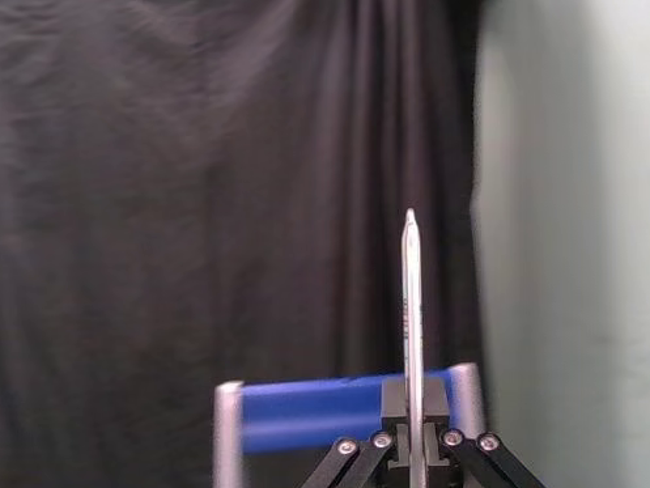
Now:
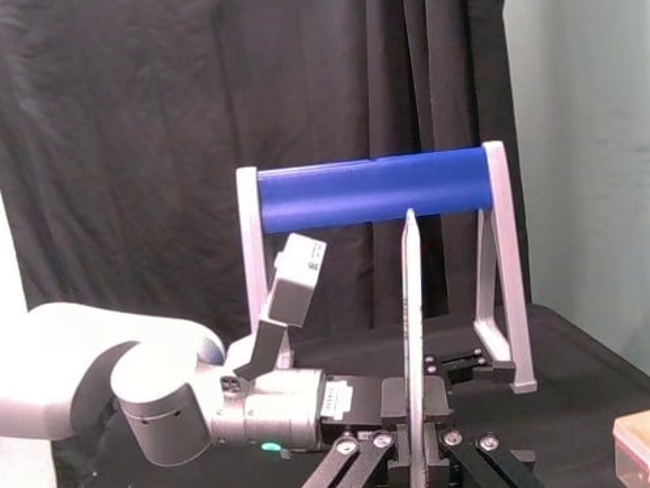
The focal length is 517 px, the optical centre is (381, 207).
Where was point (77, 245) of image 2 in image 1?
[35, 387]
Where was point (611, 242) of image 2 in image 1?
[575, 424]
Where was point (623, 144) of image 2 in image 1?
[584, 332]
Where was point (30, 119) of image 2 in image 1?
[11, 256]
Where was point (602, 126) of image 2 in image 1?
[565, 310]
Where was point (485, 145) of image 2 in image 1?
[454, 370]
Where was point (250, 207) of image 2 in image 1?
[231, 425]
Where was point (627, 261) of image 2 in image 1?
[590, 446]
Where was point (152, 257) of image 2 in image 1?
[113, 405]
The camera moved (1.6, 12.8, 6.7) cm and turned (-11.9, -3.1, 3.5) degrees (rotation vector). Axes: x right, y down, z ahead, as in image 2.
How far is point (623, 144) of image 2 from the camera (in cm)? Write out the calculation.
In image 1: (584, 332)
Lens distortion: small
Without the rotation = (584, 332) rotated by (11.9, 3.1, -3.5) degrees = (615, 211)
Shift in y = 211 - 144 = 67 px
Pixels from centre = 211 - 207 = 4 px
Depth = (focal length * move down - pixels from centre * move ahead) / shift = (517 * 12.8 - 4 * 6.7) / 67 = (6617.6 - 26.8) / 67 = 6590.8 / 67 = 98.4 cm
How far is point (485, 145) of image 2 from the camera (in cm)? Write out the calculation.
In image 1: (454, 370)
Lens distortion: small
Without the rotation = (454, 370) rotated by (11.9, 3.1, -3.5) degrees = (486, 253)
Shift in y = 253 - 145 = 108 px
Pixels from centre = 253 - 207 = 46 px
Depth = (focal length * move down - pixels from centre * move ahead) / shift = (517 * 12.8 - 46 * 6.7) / 108 = (6617.6 - 308.2) / 108 = 6309.4 / 108 = 58.4 cm
